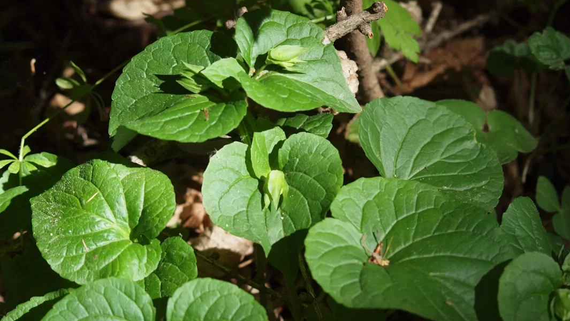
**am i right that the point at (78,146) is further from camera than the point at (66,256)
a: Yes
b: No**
a

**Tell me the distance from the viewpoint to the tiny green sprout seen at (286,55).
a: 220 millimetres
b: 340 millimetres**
a

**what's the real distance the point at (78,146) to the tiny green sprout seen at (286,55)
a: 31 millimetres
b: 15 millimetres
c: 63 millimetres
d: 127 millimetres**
d

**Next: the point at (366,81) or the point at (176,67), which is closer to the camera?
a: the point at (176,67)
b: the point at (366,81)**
a

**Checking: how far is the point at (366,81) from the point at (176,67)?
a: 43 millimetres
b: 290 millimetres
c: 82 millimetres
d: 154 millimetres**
c

